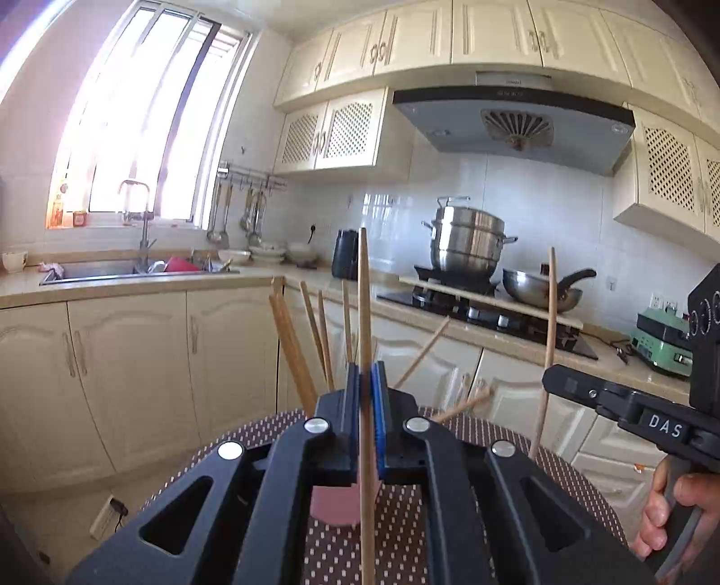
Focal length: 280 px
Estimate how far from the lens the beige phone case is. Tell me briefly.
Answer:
This photo doesn't show any beige phone case.
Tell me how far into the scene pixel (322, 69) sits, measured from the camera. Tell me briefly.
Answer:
Somewhere near 110.9 centimeters.
